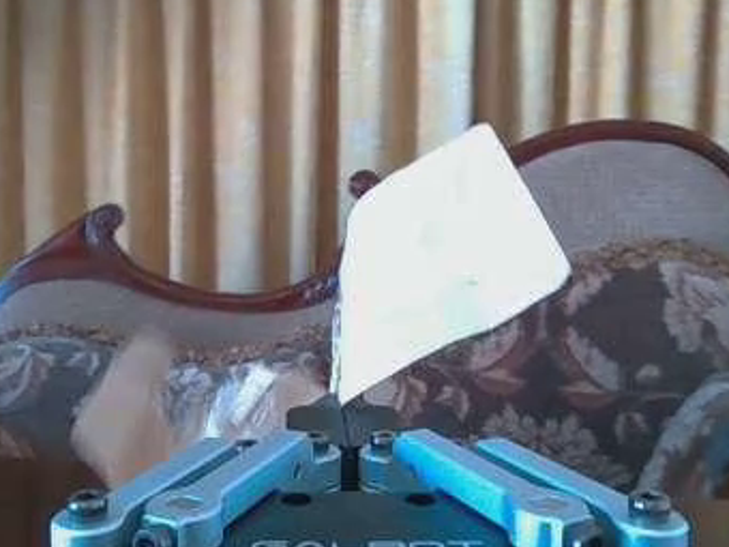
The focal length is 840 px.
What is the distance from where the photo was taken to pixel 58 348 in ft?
5.057

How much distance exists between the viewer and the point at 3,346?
1546mm

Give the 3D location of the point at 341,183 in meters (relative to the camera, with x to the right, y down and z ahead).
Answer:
(-0.062, -0.242, 2.232)

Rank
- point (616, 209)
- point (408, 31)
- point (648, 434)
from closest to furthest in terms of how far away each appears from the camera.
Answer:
point (648, 434) < point (616, 209) < point (408, 31)

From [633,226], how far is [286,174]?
98.0cm

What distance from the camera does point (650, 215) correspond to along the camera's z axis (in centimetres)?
163.3

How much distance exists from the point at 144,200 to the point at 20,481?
181.0 centimetres

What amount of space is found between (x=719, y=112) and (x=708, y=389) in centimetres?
116.5

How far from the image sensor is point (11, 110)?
90.06 inches

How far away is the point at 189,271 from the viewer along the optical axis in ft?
7.616

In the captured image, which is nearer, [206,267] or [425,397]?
[425,397]

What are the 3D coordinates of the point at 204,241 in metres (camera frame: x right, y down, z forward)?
(-0.448, -0.091, 2.324)

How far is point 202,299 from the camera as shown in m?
1.776

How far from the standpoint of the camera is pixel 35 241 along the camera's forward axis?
2.327 m

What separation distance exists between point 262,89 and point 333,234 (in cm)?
43.7

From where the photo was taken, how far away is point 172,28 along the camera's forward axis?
2.222m

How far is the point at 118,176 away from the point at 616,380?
1.453 m

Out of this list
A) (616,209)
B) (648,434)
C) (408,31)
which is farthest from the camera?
(408,31)

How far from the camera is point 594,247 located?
1.618 m

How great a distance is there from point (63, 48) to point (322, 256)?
3.048 ft

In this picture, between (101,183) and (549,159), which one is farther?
(101,183)

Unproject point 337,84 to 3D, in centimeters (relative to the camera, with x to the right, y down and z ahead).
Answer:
(-7.3, -50.8, 223.1)

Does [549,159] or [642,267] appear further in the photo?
[549,159]
